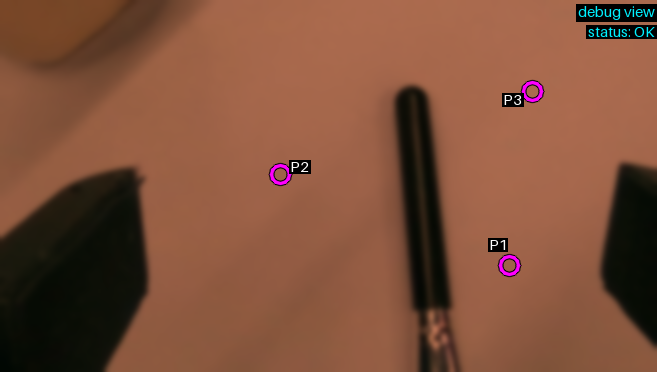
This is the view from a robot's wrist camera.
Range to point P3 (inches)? 7.5 inches
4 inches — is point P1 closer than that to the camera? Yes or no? No
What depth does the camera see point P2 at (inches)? 7.4 inches
